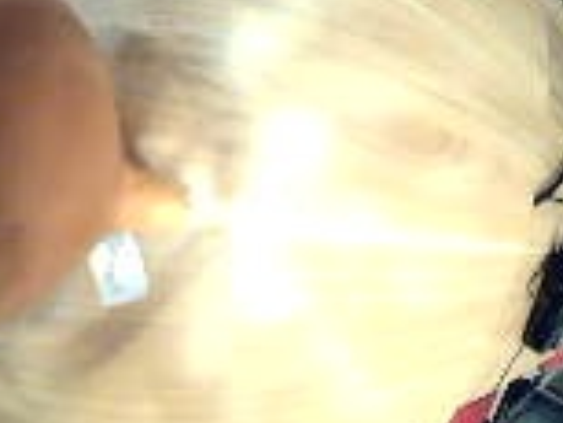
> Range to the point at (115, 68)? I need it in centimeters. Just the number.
11.2
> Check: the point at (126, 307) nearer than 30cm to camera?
yes
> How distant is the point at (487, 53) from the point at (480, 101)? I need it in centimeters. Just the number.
4.5
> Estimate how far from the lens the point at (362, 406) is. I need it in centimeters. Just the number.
20.0
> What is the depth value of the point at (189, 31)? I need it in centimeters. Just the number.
11.6
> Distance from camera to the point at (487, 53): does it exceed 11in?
no
